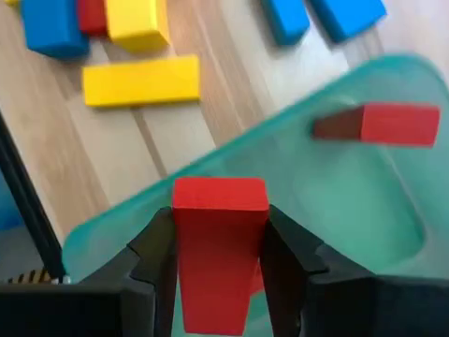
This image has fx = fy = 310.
If the photo is rotated 180 degrees, on which side of the blue block at (55, 37) does the yellow block at (159, 80) appear, right or left?
Answer:
Left
Sweeping the yellow block at (159, 80) farther from the blue block at (55, 37): fingers go on which side of the yellow block at (159, 80), right or left, in the camera view?
Answer:
Left
